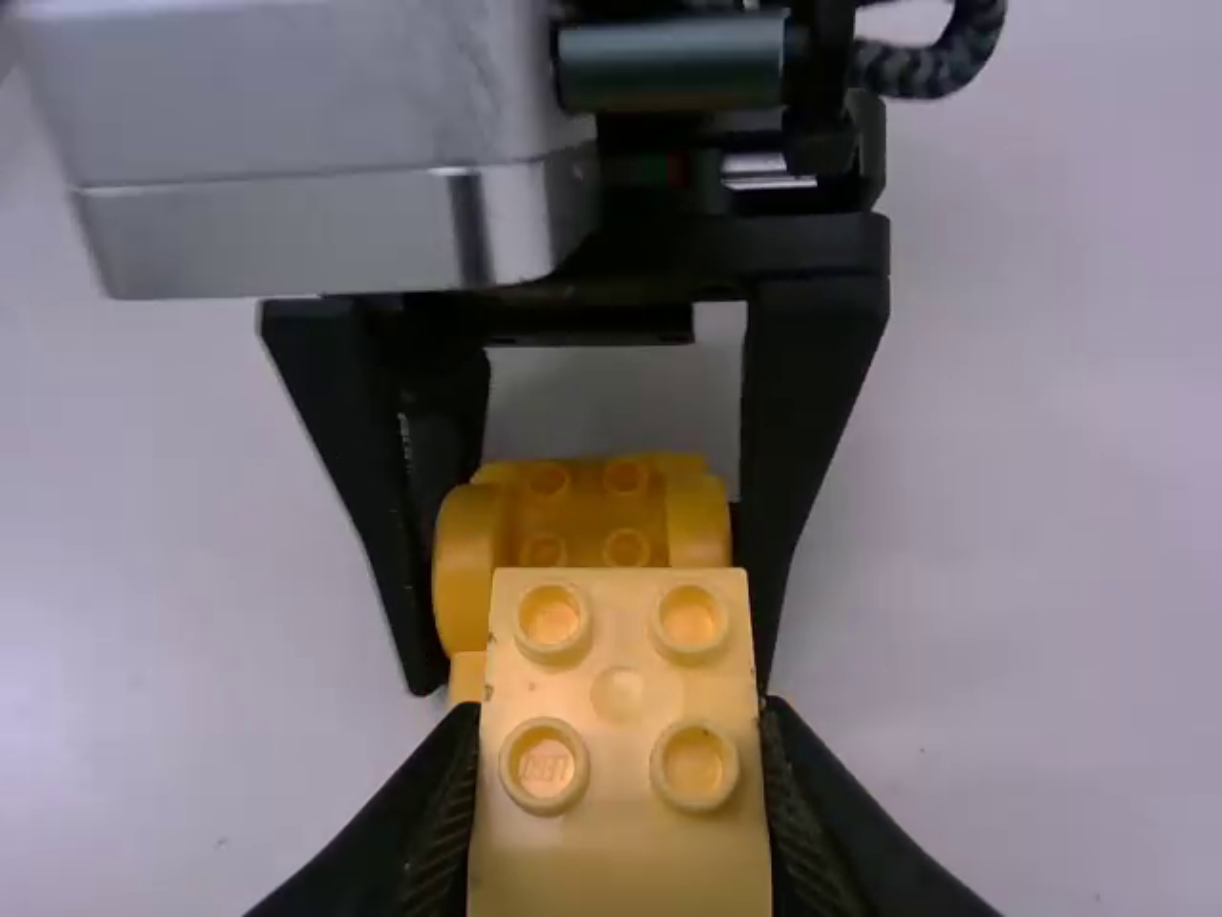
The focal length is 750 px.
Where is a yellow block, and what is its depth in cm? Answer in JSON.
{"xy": [621, 778], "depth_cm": 8.1}
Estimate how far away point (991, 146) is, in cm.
23.4
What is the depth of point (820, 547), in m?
0.17
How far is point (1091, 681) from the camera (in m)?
0.15
